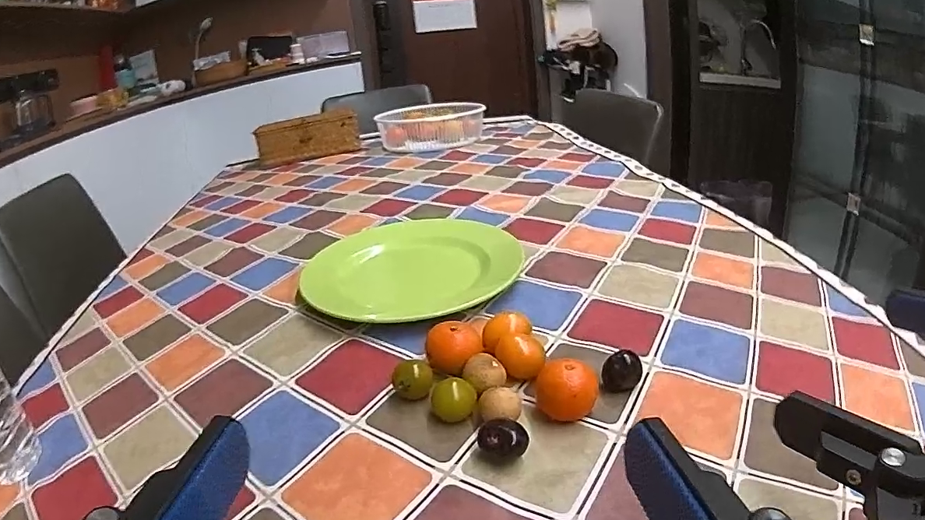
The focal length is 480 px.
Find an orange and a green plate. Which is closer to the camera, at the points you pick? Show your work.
Orange: at (564, 381), depth ≈ 27.6 cm
Green plate: at (426, 268), depth ≈ 48.7 cm
Depths: 27.6 < 48.7
Closer to the camera: orange
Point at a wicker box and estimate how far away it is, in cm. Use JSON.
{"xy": [318, 135], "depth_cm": 109.4}
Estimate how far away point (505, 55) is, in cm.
246.6
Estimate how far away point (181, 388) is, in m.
0.355
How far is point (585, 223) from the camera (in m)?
0.570
